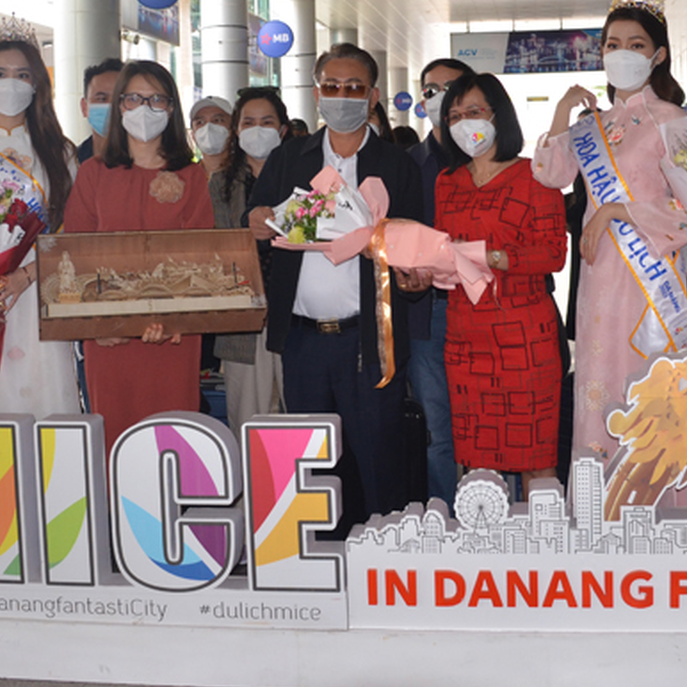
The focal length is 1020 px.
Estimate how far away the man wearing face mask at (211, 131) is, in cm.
415.6
